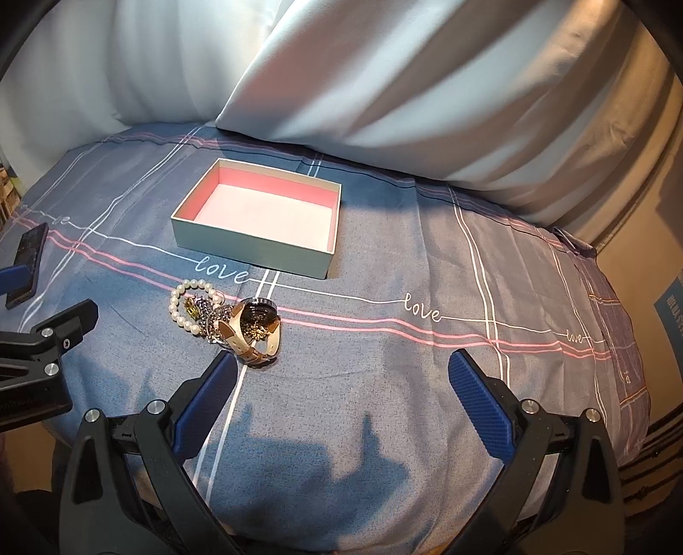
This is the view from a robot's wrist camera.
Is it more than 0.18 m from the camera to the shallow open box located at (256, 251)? Yes.
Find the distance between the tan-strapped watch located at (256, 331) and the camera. Approx. 0.253 m.
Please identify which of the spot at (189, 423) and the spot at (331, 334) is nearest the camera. The spot at (189, 423).
